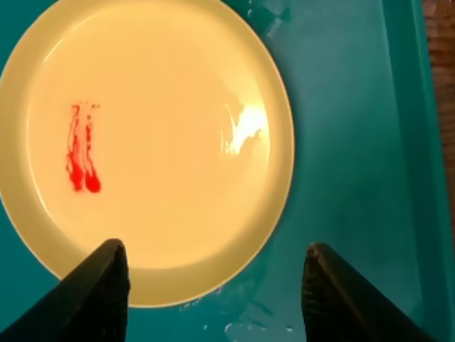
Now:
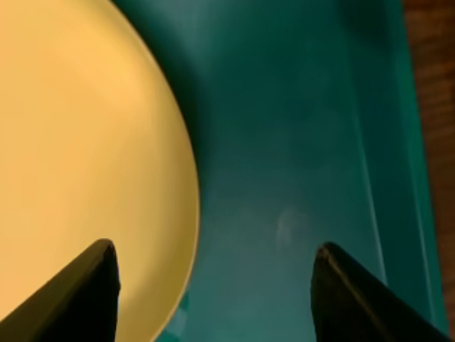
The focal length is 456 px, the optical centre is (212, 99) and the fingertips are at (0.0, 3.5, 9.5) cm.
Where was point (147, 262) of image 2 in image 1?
[242, 225]
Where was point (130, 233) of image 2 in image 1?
[235, 202]
